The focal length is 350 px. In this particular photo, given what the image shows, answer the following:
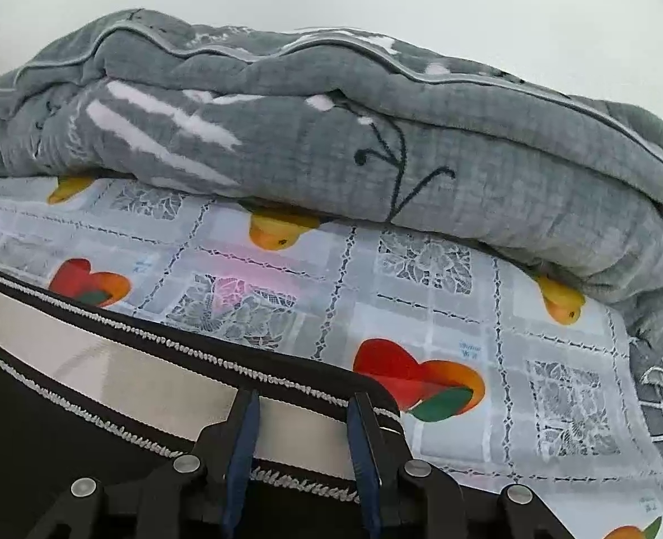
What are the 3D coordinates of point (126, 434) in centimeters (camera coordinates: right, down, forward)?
(-7.3, 5.7, 9.6)

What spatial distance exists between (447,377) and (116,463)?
0.587 ft

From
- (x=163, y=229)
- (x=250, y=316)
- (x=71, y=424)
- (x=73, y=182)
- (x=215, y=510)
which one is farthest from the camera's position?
(x=73, y=182)

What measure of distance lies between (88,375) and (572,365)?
0.991ft

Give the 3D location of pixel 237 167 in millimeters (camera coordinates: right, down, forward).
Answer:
(-68, -76, 241)

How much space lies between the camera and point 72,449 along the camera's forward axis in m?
0.086

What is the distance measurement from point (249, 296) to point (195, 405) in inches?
4.56

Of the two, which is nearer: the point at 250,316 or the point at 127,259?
the point at 250,316

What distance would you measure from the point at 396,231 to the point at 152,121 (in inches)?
8.69

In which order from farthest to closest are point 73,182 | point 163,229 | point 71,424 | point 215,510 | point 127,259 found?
point 73,182 → point 163,229 → point 127,259 → point 71,424 → point 215,510

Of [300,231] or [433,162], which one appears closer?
[433,162]

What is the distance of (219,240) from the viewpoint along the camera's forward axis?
10.03 inches

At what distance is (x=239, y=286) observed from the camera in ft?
0.745

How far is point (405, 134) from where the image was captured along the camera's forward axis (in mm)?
224

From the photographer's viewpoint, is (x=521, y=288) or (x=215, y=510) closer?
(x=215, y=510)

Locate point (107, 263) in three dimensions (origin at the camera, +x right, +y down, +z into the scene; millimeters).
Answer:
(-171, -10, 227)

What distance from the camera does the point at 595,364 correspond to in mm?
212

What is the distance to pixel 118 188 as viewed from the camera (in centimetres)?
28.6

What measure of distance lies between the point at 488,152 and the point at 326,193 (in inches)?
4.69

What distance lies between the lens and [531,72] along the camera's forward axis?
0.401 metres

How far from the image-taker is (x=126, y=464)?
0.291 feet

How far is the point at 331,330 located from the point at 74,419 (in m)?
0.152

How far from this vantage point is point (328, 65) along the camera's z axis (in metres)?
0.230
